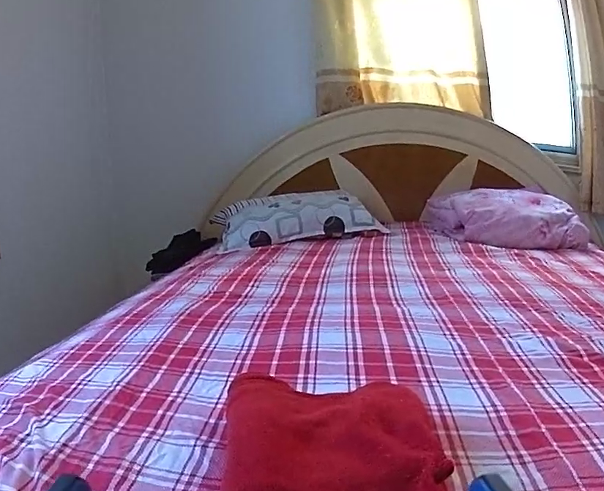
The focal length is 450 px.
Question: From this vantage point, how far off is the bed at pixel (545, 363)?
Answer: Approximately 0.59 m

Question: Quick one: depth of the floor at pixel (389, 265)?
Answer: Not in the image

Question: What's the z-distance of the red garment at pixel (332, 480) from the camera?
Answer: Approximately 0.31 m

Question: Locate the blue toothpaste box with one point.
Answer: Can't see any blue toothpaste box

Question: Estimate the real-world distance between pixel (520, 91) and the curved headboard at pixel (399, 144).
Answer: Approximately 0.69 m

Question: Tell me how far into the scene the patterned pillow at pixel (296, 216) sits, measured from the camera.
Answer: Approximately 1.61 m

